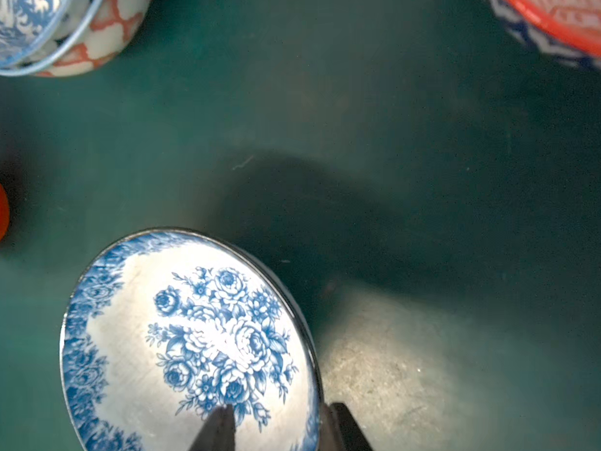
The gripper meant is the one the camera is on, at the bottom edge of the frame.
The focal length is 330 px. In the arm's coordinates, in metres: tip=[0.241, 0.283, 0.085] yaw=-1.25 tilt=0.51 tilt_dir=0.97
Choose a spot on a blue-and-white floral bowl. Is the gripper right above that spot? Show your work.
Blue-and-white floral bowl: at (185, 334)
Where the gripper would land: (312, 379)
Gap right in the picture ~ -0.065 m
Gap up in the picture ~ 0.007 m
Picture right, in the arm's axes = (cos(yaw), sin(yaw)) = (cos(-1.25), sin(-1.25)) = (0.315, -0.949)
Picture up, in the arm's axes = (-sin(yaw), cos(yaw)) = (0.949, 0.315)
Move = gap right * picture right + gap up * picture up = -0.065 * (0.315, -0.949) + 0.007 * (0.949, 0.315) = (-0.014, 0.064) m
Goal = tip + move = (0.241, 0.283) + (-0.014, 0.064) = (0.227, 0.347) m
Distance to move = sqrt((-0.014)**2 + 0.064**2) = 0.066 m
Lined up (within 0.02 m)? 0.066 >= 0.02, so no
